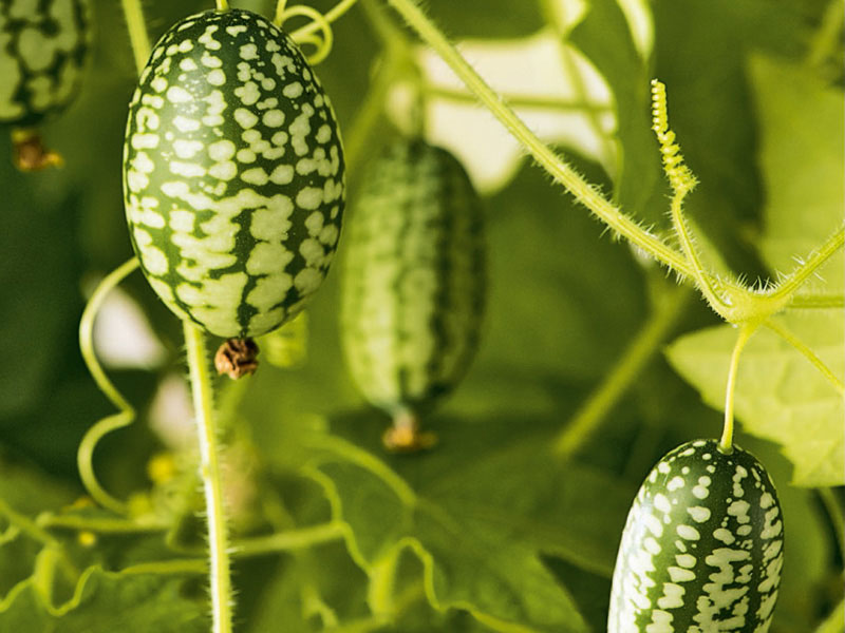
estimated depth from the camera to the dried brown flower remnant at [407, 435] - 18.2 centimetres
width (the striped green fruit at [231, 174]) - 1.9 centimetres
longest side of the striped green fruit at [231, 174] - 2.7 centimetres
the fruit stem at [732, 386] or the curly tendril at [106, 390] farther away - the curly tendril
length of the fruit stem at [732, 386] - 1.1 centimetres
